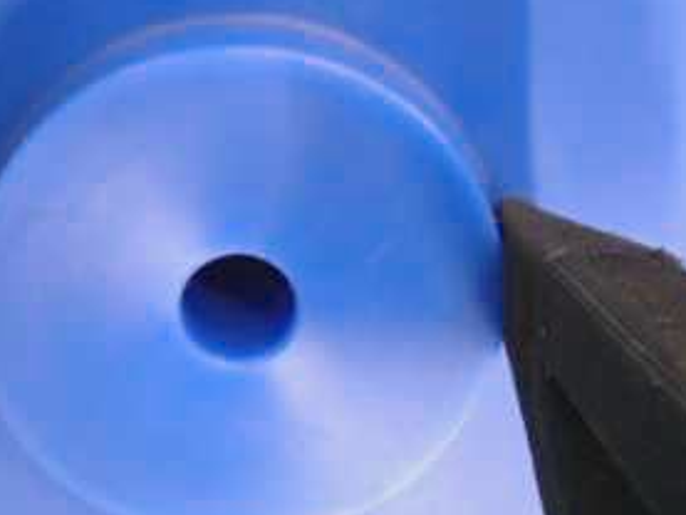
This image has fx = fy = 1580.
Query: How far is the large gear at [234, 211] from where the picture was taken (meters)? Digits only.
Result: 0.163
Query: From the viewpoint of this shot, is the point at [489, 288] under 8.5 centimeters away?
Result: no
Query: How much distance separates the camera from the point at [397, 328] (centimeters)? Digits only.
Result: 16.9
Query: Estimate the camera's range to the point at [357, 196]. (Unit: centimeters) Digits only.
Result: 16.3
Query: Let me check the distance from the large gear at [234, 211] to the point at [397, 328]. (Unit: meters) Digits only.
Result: 0.022
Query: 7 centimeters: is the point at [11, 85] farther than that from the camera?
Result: yes
